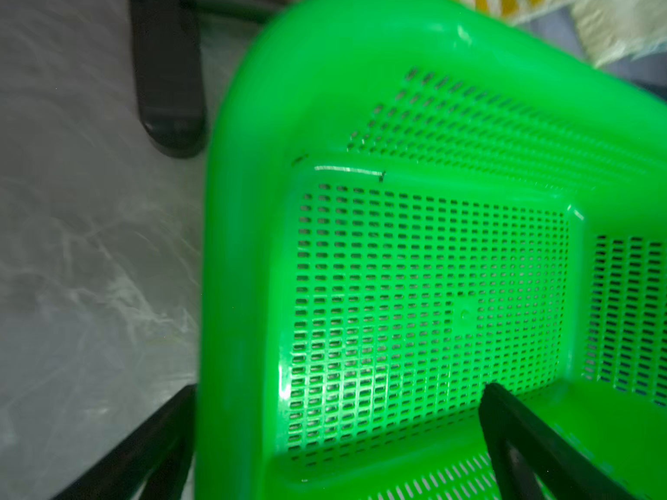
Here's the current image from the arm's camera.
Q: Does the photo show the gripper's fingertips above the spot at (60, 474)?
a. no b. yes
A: b. yes
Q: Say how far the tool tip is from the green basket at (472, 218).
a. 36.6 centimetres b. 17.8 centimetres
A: b. 17.8 centimetres
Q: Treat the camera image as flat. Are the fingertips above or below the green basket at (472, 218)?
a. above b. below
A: b. below
